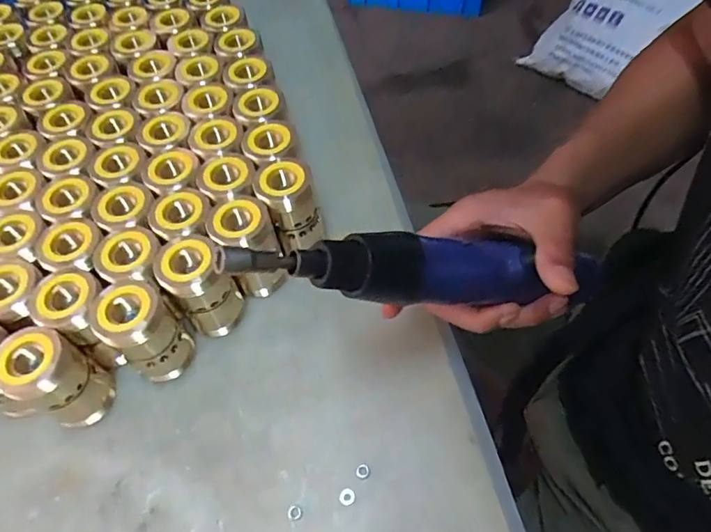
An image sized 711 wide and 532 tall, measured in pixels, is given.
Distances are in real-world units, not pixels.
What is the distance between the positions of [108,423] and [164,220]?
0.462ft

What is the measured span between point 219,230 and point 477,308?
6.71 inches

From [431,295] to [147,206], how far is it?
8.13 inches

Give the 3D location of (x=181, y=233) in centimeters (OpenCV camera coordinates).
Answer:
(-11.4, -2.1, 33.5)

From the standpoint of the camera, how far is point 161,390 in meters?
0.352

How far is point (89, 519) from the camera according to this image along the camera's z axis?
0.310m

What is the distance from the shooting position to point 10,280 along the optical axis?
32.7cm

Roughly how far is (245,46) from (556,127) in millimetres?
1626

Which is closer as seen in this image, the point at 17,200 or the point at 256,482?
the point at 256,482

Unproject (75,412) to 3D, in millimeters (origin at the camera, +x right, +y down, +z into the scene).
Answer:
(-181, 95, 332)

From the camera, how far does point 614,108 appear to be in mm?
403

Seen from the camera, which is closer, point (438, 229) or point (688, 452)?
point (438, 229)

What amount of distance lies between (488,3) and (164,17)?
2026mm

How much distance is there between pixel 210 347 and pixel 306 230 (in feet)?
0.358

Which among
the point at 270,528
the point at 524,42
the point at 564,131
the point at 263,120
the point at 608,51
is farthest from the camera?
the point at 524,42

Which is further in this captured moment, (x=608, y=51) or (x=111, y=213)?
(x=608, y=51)

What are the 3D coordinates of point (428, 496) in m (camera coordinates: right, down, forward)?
(0.043, 0.135, 0.301)

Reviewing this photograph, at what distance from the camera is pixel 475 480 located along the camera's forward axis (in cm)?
30.1

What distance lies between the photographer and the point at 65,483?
32.2 centimetres

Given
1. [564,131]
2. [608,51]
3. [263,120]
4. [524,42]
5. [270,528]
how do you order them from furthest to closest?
[524,42] → [564,131] → [608,51] → [263,120] → [270,528]

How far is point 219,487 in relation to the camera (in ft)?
1.038

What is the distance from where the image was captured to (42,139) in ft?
1.280

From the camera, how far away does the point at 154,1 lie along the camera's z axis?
48.9 centimetres
